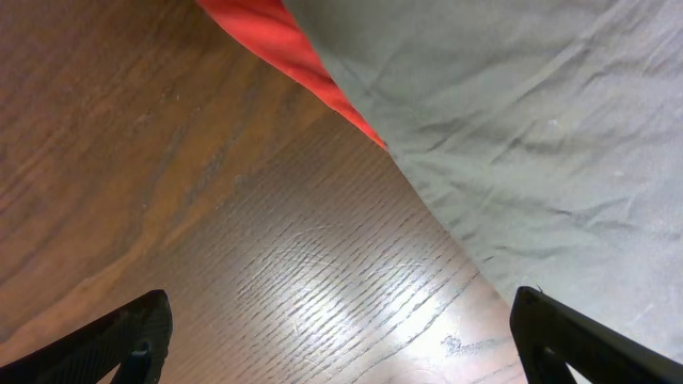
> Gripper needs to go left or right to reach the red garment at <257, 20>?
Left.
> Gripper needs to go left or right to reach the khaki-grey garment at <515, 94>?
Right.
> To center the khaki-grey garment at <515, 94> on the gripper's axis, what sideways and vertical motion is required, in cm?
Right: 9.9cm; up: 4.0cm.
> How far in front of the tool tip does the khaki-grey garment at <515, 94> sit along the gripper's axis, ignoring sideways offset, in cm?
12.7cm.
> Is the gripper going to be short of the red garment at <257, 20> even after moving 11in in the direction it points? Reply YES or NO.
NO.
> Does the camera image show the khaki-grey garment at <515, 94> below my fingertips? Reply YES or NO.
NO.
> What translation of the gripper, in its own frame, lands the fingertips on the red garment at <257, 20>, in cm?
Left: 4.3cm; up: 7.7cm; forward: 13.1cm.
